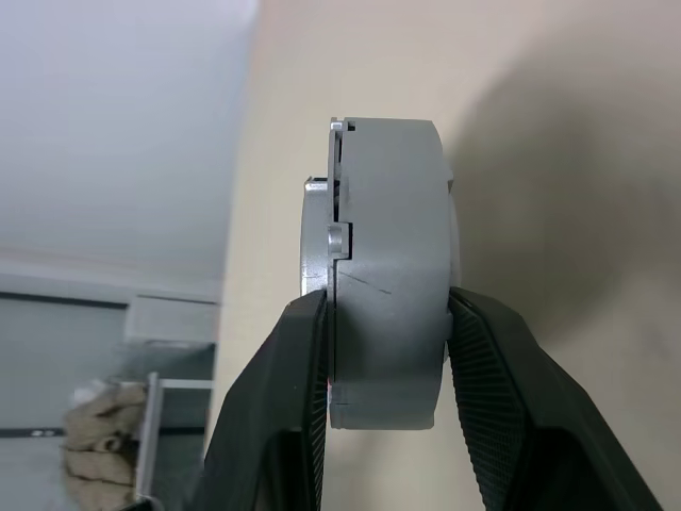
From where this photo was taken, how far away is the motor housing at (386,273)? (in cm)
I'd say 8.3 cm.

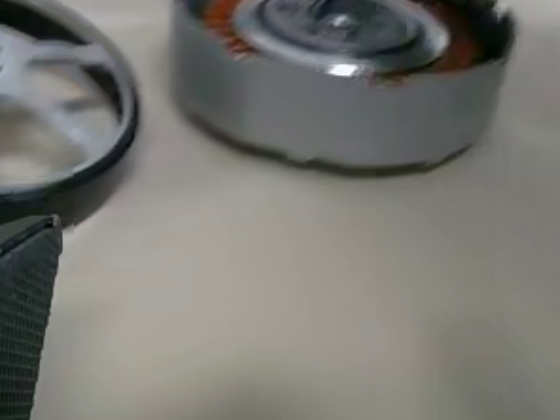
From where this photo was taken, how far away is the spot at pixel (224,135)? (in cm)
I'd say 20.1 cm.

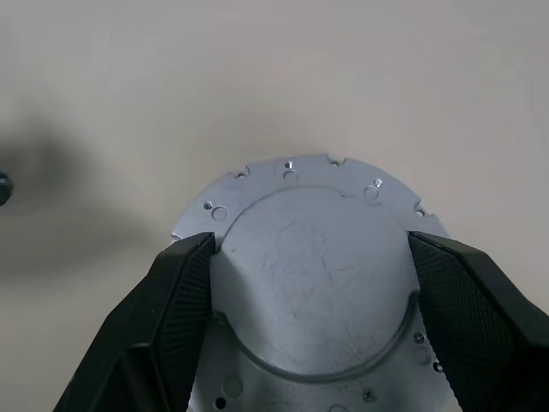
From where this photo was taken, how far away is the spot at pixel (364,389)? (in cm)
I'd say 7.9 cm.

